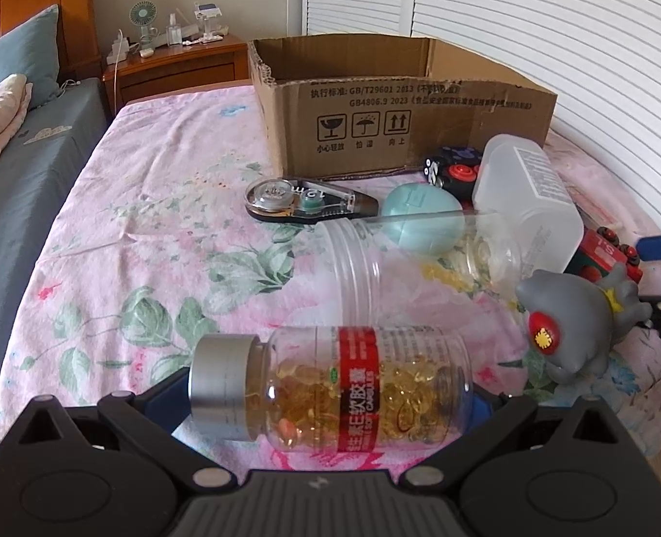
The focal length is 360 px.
Q: Compute the norm of the vector from the spot at pixel (240, 22) to the open cardboard box at pixel (419, 119). (in inches) Format: JSON
A: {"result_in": 56}
Q: Give me the range from the camera to the spot at pixel (418, 382). (in inches) Format: JSON
A: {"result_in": 4}
Q: How far is the spot at pixel (185, 138) from me, looking through this camera in inches? Format: JSON
A: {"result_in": 13}
Q: When you look at this photo, can you tell me which of the two, the open cardboard box at pixel (419, 119) or the spot at pixel (512, 322), is positioned farther away from the camera that took it? Format: JSON
A: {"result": "open cardboard box at pixel (419, 119)"}
Q: Report the depth value at the spot at pixel (531, 150). (in inches) Format: JSON
A: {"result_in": 7}
Q: Which is more close to camera, the spot at pixel (443, 142) or the spot at pixel (40, 352)? Format: JSON
A: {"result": "spot at pixel (40, 352)"}
